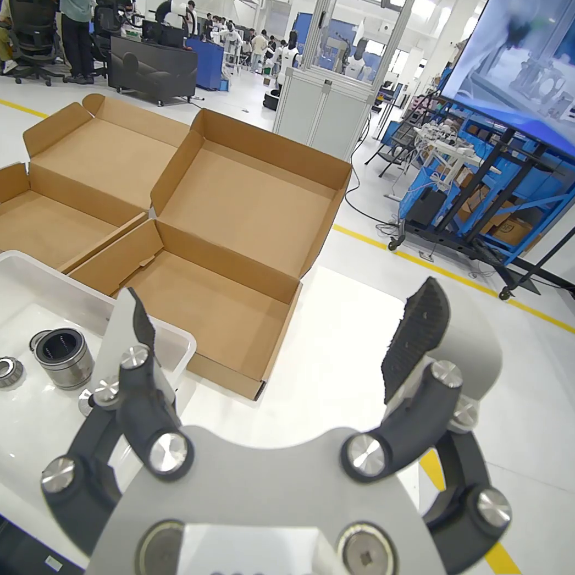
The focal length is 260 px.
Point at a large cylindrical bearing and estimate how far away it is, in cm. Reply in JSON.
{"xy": [61, 352], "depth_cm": 32.3}
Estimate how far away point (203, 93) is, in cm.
418.3
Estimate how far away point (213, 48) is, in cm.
397.4
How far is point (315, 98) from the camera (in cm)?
258.9
